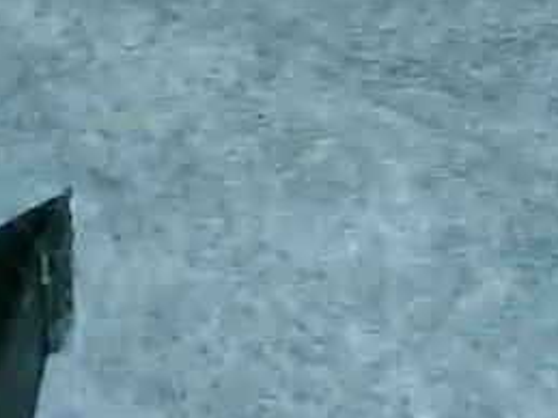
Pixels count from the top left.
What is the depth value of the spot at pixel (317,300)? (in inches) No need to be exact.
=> 8
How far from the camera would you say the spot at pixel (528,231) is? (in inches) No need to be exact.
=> 8
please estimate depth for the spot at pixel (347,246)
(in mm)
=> 191
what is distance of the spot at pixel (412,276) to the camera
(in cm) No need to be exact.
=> 19
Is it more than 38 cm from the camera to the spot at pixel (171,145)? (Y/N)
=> N.
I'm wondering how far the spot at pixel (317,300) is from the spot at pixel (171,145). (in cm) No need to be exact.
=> 4
